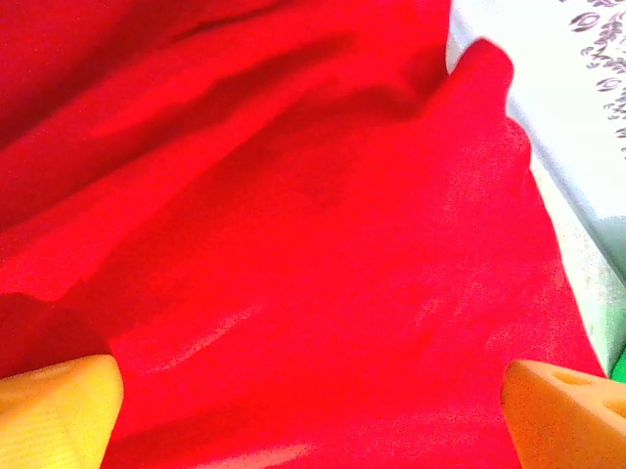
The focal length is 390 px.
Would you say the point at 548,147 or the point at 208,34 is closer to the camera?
the point at 208,34

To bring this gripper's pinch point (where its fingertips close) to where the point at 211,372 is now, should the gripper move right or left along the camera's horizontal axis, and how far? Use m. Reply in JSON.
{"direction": "left", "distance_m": 0.030}

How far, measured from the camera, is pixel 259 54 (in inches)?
5.33

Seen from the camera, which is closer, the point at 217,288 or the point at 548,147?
the point at 217,288

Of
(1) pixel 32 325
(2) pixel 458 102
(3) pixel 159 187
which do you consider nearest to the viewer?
(1) pixel 32 325

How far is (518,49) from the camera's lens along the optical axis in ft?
0.830

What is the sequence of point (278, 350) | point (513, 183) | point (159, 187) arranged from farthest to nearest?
1. point (513, 183)
2. point (278, 350)
3. point (159, 187)

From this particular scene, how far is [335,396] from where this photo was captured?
146 mm

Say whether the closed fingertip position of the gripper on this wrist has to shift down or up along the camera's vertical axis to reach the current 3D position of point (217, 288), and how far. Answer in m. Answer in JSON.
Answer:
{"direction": "up", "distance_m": 0.018}

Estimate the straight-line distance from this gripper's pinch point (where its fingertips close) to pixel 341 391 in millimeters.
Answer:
61

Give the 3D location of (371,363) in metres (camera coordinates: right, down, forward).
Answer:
(0.027, 0.052, 0.159)

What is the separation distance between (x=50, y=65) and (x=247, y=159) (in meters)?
0.060

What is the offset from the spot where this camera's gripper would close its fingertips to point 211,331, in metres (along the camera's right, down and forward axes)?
(-0.030, -0.005, 0.024)

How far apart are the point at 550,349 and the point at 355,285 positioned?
0.654 feet

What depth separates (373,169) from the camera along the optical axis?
0.518ft

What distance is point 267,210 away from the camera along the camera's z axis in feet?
0.431

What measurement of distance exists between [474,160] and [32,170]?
194mm

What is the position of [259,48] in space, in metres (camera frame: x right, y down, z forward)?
(-0.016, -0.067, 0.135)

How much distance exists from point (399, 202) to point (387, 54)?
7.0 cm

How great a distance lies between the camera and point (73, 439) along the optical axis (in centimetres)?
7.8

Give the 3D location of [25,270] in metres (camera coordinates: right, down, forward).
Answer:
(-0.067, 0.008, 0.091)

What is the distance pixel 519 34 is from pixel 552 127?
0.098 m

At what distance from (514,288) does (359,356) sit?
142mm

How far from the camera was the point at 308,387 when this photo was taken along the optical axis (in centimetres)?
14.0

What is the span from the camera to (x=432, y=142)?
17.7 cm

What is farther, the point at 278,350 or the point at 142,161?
the point at 278,350

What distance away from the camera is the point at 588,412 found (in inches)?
2.64
